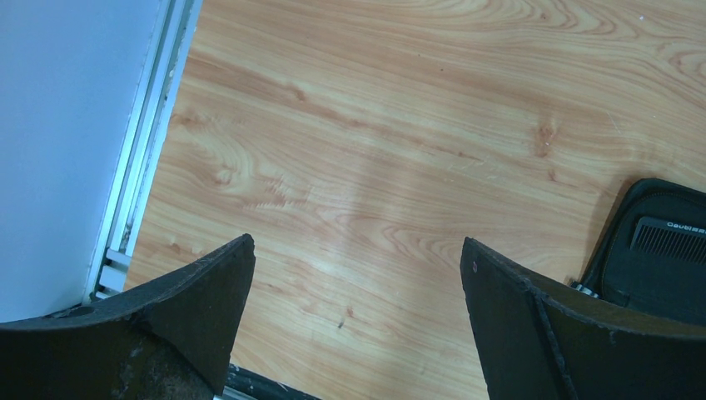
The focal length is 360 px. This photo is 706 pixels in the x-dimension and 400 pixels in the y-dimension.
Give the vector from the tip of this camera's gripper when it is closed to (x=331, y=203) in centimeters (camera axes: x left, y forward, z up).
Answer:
(2.3, 17.0, 1.7)

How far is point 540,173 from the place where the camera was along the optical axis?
29.6 centimetres

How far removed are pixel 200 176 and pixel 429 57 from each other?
0.23 metres

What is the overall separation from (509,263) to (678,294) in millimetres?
267

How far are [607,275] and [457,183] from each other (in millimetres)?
139

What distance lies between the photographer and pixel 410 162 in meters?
0.31

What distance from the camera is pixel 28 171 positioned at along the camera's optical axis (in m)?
0.30

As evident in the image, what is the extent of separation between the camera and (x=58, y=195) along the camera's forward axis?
0.33m

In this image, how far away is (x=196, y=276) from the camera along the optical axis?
0.10 m

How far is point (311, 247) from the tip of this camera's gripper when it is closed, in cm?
18.0

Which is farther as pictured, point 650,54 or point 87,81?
point 87,81

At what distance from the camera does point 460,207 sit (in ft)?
1.00

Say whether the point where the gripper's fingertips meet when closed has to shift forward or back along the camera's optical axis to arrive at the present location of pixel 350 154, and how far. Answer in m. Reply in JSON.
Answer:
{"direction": "forward", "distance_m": 0.165}

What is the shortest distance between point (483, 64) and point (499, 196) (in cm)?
11.0

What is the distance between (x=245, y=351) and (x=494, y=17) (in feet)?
1.20

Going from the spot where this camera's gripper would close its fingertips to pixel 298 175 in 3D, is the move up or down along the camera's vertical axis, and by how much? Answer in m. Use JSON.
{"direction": "up", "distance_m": 0.042}

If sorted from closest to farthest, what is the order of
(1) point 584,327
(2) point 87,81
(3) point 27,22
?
(1) point 584,327, (3) point 27,22, (2) point 87,81

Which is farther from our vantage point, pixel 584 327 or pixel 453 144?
pixel 453 144

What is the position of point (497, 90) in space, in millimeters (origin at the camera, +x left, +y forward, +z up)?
(-114, 297, 94)

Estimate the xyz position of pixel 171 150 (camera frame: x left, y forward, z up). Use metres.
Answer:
(0.177, 0.336, 0.050)

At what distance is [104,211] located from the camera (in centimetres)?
38.0

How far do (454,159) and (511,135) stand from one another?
0.166 ft

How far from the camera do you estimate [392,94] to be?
30.8 cm

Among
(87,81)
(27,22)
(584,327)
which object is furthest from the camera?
(87,81)

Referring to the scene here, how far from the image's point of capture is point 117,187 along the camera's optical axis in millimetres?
378

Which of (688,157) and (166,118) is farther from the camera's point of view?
(166,118)

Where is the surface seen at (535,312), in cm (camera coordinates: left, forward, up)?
(-4.3, 8.7, -2.6)
